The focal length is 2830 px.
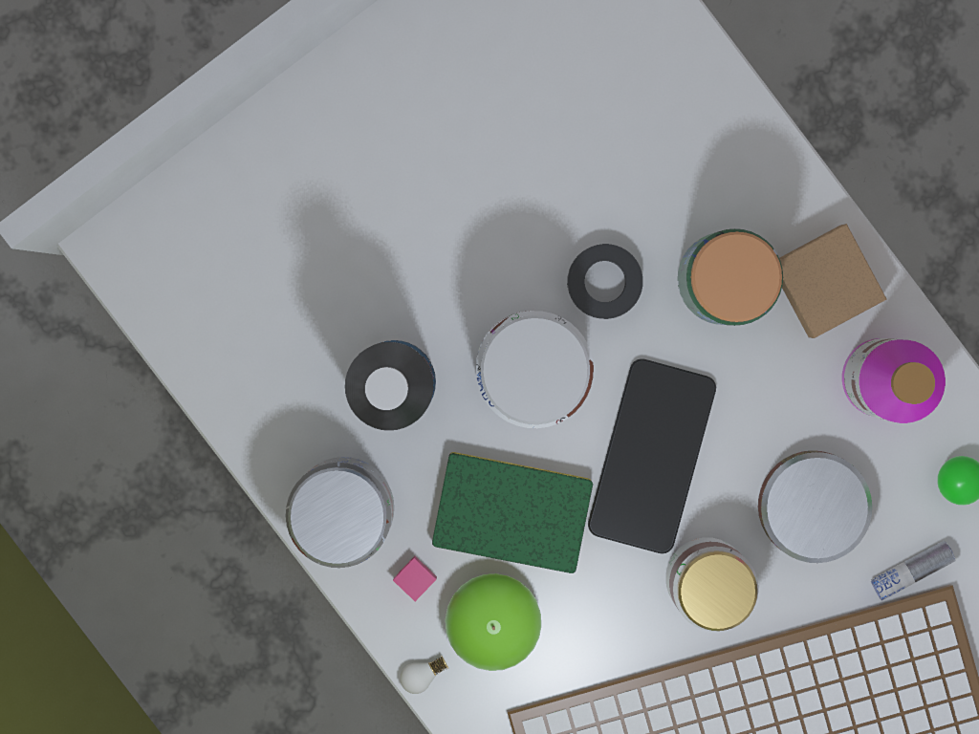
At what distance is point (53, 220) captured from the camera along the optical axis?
204.7 cm

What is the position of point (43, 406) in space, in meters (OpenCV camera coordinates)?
(-0.458, 0.041, 2.910)

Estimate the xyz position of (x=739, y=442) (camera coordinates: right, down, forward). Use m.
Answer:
(0.194, 0.059, 2.198)

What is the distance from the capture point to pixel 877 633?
218.4 cm

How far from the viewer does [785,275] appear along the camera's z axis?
7.071 feet

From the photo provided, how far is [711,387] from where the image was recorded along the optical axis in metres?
2.19

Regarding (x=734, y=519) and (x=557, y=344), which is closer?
(x=557, y=344)

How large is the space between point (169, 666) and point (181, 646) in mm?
24

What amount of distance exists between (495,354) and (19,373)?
0.98m

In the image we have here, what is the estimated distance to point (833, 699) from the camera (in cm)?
218.5

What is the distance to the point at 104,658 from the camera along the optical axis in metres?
2.92

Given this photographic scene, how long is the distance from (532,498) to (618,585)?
0.328ft

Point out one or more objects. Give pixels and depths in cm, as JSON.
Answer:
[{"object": "battery", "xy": [913, 570], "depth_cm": 218.2}]

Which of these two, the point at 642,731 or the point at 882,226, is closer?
the point at 642,731

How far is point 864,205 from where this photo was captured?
291.0 centimetres

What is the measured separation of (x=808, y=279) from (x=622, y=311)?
14.4 centimetres

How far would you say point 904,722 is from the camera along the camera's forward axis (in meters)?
2.19

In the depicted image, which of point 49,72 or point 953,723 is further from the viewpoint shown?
point 49,72
